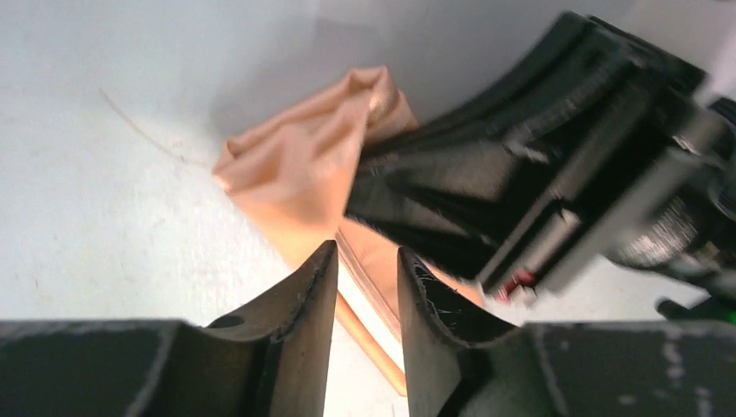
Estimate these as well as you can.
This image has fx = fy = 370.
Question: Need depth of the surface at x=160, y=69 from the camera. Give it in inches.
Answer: 5.2 inches.

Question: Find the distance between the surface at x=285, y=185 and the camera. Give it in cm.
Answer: 13.9 centimetres.

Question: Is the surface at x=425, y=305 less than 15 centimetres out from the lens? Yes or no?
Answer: Yes.

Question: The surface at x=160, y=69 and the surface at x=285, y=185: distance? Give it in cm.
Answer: 6.0 centimetres.

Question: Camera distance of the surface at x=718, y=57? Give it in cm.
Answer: 21.6 centimetres.

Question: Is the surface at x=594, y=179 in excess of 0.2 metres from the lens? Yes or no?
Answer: No.

